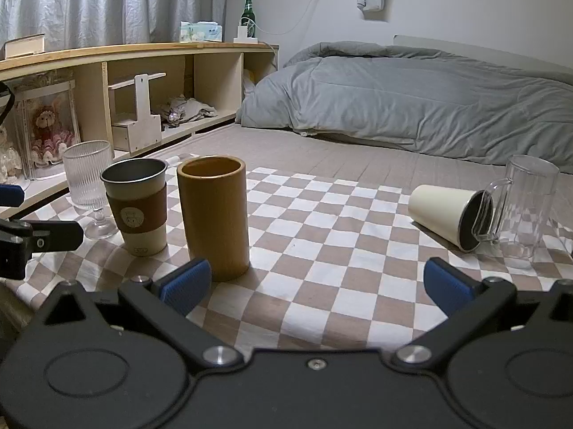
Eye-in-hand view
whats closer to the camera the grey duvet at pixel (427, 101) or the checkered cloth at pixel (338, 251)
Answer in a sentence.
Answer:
Comparing the grey duvet at pixel (427, 101) with the checkered cloth at pixel (338, 251), the nearer to the camera is the checkered cloth.
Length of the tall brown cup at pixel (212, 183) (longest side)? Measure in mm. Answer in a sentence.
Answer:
The actual length of the tall brown cup at pixel (212, 183) is close to 136 millimetres.
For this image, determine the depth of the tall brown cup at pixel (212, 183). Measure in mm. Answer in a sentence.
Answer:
The estimated depth of the tall brown cup at pixel (212, 183) from the camera is 296 millimetres.
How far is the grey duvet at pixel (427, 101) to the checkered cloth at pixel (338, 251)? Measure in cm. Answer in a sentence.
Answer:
The grey duvet at pixel (427, 101) and the checkered cloth at pixel (338, 251) are 87.1 centimetres apart.
